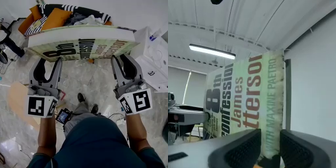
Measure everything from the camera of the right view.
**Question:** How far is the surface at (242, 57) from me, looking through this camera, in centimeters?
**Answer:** approx. 283.6 centimeters

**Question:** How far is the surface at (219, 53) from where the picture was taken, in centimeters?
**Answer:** approx. 208.9 centimeters

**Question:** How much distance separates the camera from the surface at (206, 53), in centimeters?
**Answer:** approx. 282.5 centimeters

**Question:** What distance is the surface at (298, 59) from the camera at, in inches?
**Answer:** approx. 57.4 inches

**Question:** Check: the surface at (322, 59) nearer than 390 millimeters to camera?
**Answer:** no

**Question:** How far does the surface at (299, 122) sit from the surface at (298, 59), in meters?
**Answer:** approx. 1.155 meters

